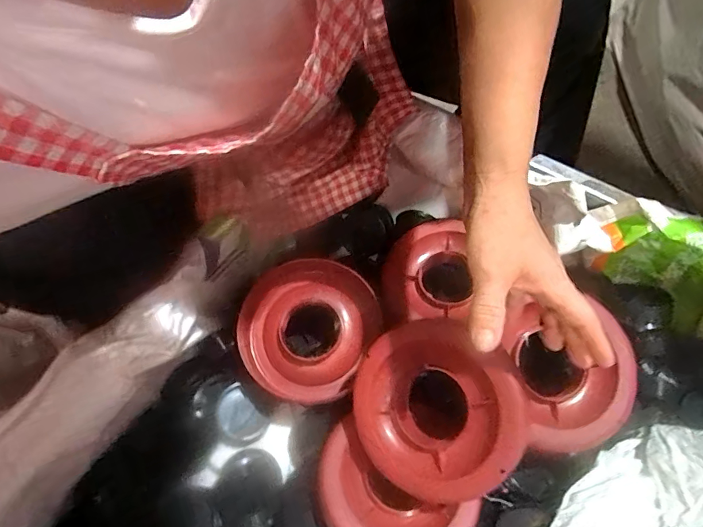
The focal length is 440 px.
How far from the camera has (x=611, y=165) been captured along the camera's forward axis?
0.906m

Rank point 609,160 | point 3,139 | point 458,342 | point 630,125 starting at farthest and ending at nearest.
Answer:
1. point 609,160
2. point 630,125
3. point 458,342
4. point 3,139

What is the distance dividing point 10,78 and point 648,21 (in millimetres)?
957

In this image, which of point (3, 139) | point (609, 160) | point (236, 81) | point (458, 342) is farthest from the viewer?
point (609, 160)

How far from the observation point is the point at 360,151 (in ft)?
1.626

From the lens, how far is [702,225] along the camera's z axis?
0.468 metres

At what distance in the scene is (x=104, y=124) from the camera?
228 mm

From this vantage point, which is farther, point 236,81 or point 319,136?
point 319,136

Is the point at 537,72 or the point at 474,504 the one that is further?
the point at 474,504

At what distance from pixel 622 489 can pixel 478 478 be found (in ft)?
0.503

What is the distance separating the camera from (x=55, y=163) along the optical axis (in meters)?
0.226

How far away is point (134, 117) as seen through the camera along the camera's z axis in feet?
0.775

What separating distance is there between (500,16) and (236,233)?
333mm

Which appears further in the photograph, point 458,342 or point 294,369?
point 294,369

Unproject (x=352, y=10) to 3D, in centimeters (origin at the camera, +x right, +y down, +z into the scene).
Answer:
(0.1, -16.1, 28.0)

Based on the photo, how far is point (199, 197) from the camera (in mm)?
426

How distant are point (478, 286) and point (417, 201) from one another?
342 mm

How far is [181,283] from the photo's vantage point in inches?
16.46

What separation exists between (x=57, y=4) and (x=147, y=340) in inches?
11.28

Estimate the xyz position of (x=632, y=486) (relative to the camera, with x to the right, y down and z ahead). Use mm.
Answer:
(262, 208, 418)

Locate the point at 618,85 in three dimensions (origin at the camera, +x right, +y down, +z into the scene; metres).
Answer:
(0.511, -0.341, 0.847)

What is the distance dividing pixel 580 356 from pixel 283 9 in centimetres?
32.0

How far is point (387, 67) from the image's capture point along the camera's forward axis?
18.12 inches
